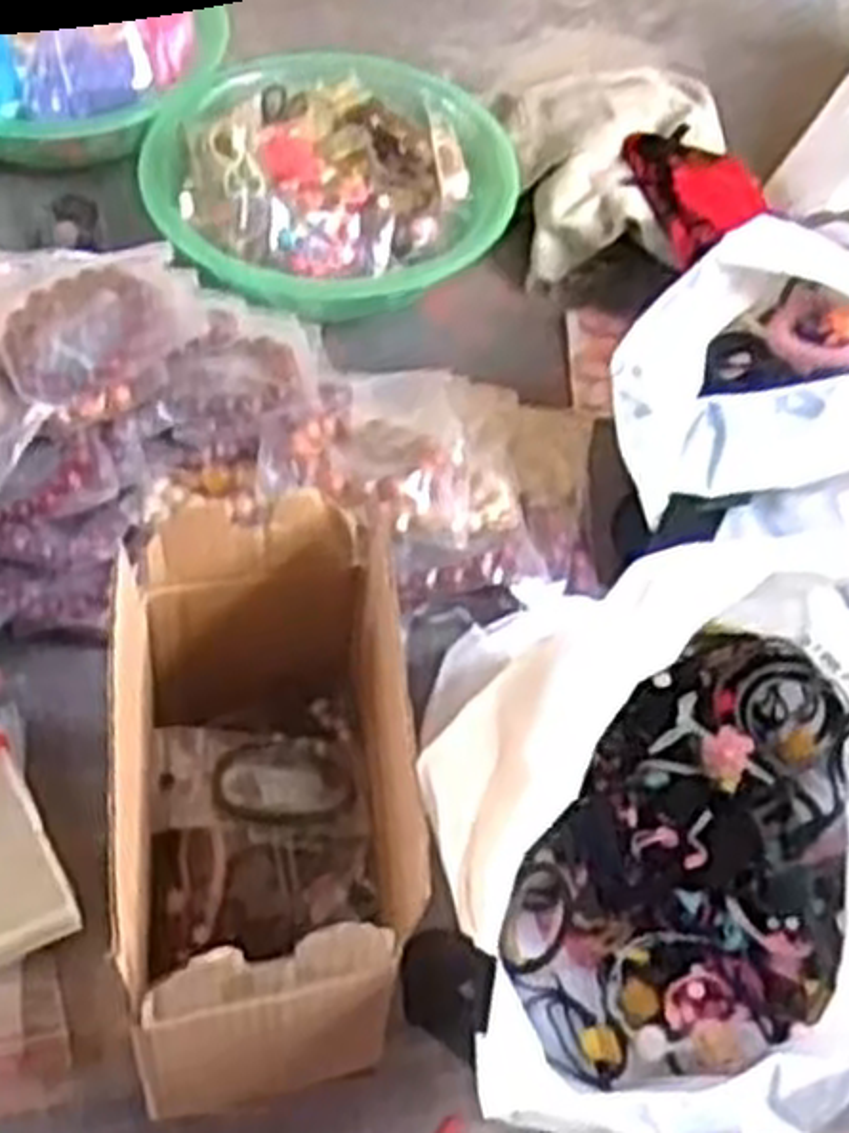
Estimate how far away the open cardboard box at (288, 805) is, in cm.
63.1
